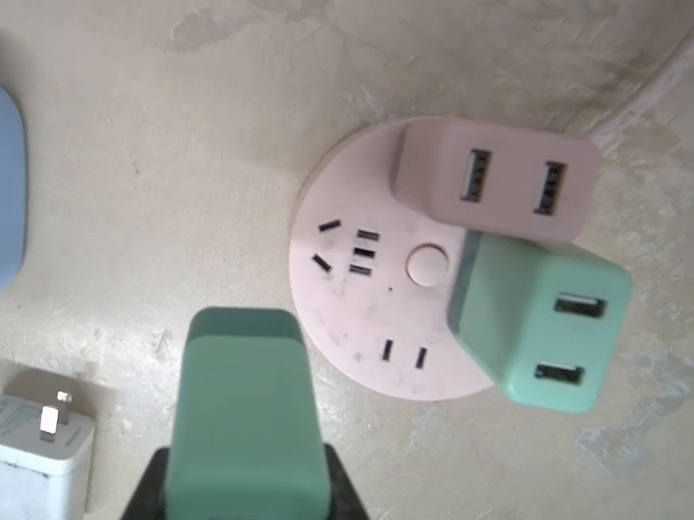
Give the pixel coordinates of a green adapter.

column 538, row 312

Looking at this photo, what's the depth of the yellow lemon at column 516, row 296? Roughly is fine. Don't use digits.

Yellow lemon not found

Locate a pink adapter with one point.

column 496, row 179

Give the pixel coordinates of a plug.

column 246, row 375

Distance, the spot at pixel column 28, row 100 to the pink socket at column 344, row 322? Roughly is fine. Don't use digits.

Sixteen centimetres

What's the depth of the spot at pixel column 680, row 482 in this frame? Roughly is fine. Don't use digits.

Twenty-four centimetres

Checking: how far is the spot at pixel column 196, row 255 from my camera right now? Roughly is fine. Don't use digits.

Twenty centimetres

